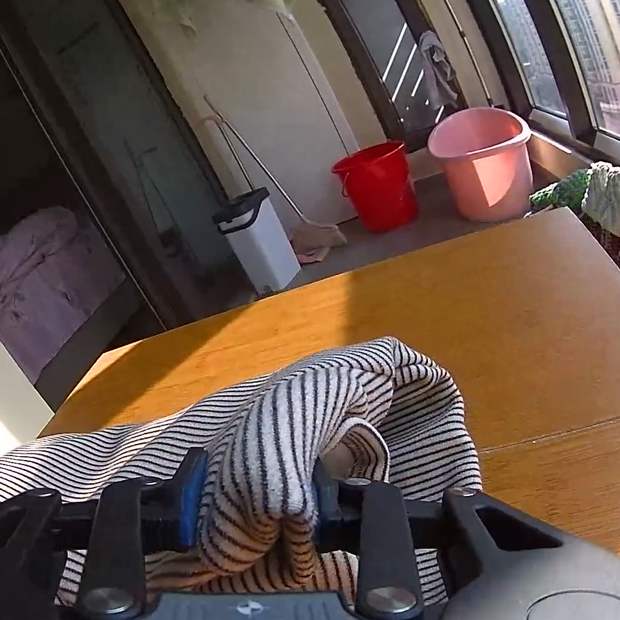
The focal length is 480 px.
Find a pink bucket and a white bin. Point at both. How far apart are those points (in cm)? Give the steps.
Pink bucket: pixel (481, 152), depth ~ 144.8 cm
White bin: pixel (249, 222), depth ~ 184.6 cm
Difference in the image plane ~ 84.0 cm
Depth difference = 184.6 - 144.8 = 39.8 cm
Distance = sqrt(difference in the image plane**2 + depth difference**2) = sqrt(84.0**2 + 39.8**2) = 93.0 cm
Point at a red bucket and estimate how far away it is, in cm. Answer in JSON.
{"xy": [374, 176], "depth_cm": 186.7}
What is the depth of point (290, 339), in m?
0.424
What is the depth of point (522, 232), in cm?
38.0
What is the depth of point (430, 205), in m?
1.979
